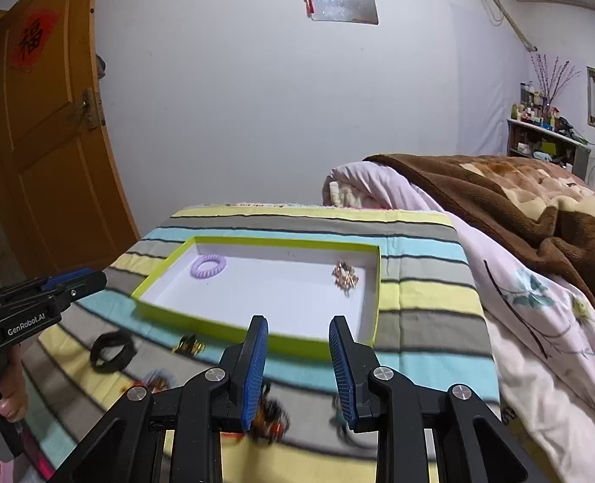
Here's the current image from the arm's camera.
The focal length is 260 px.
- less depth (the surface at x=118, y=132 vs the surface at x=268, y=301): The surface at x=268, y=301.
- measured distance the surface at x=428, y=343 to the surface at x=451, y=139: 179.1 cm.
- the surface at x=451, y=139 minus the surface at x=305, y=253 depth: 115.4 cm.
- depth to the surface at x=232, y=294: 31.1 cm.
